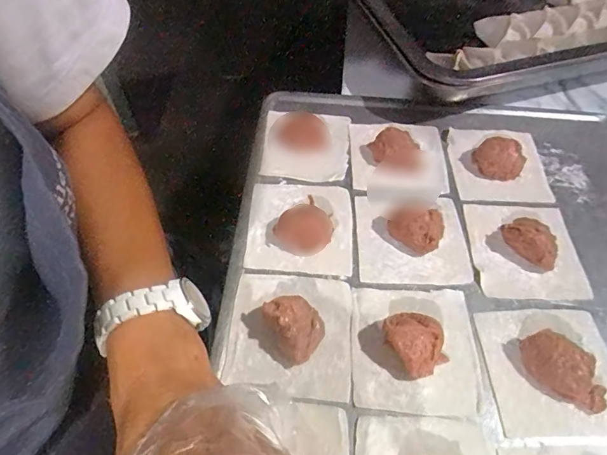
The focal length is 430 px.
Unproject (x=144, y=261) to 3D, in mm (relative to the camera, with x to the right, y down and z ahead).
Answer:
(-90, 19, 245)

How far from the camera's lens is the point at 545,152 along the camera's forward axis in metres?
0.38

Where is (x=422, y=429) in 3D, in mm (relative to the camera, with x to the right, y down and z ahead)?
(69, 116, 249)

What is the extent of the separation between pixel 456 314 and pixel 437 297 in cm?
1.6

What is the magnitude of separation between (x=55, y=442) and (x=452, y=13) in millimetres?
754

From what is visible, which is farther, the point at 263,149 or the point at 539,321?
the point at 263,149

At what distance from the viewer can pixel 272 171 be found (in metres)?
0.36

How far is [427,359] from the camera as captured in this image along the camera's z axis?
257 millimetres

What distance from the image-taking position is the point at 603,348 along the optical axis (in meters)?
0.28

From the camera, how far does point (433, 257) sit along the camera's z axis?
315mm

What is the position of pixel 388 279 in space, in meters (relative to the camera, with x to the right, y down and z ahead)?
(0.060, 0.037, 0.305)

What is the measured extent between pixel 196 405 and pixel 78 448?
0.12 meters

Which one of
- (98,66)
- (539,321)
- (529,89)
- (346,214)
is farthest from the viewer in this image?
(529,89)

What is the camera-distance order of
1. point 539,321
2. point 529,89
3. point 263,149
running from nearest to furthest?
point 539,321 → point 263,149 → point 529,89

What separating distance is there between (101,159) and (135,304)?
0.09 m

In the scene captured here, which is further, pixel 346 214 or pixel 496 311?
pixel 346 214

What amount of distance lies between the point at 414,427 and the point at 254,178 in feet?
0.70

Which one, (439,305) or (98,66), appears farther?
(439,305)

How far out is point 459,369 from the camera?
27.0 centimetres

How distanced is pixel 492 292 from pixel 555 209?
0.332ft

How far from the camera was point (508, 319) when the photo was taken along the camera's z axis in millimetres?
287

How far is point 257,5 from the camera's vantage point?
1.556 ft

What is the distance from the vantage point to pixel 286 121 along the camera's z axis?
395 mm
